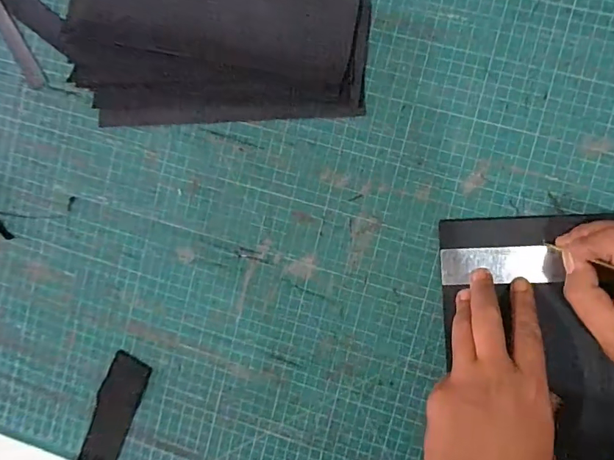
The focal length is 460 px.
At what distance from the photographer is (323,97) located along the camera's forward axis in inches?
14.94

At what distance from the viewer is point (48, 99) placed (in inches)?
18.15

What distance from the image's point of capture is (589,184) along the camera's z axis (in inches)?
12.44

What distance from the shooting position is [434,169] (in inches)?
13.91

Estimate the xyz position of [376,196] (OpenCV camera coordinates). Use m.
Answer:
(0.059, -0.028, 0.372)

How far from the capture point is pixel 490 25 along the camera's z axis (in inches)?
12.93

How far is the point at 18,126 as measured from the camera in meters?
0.472

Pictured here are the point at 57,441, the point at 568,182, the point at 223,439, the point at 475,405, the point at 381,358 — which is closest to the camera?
the point at 475,405

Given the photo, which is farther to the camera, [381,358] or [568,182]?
[381,358]

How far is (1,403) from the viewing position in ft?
1.690

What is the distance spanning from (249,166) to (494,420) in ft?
0.891

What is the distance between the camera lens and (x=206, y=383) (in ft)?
1.440

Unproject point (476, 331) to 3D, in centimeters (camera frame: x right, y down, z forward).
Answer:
(11.6, 6.9, 30.1)

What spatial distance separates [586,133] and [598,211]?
6.1cm

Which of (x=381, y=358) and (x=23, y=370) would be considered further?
(x=23, y=370)

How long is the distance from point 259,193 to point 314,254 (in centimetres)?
7.0

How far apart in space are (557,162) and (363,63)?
17.4cm

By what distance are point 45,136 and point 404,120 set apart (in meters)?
0.329

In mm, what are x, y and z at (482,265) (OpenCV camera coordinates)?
(138, 28, 343)

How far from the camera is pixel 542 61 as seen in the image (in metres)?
0.318

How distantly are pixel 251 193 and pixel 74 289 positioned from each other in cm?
19.4

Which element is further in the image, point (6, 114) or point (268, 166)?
point (6, 114)

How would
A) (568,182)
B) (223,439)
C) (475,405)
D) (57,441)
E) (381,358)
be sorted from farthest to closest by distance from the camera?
(57,441) > (223,439) > (381,358) > (568,182) > (475,405)
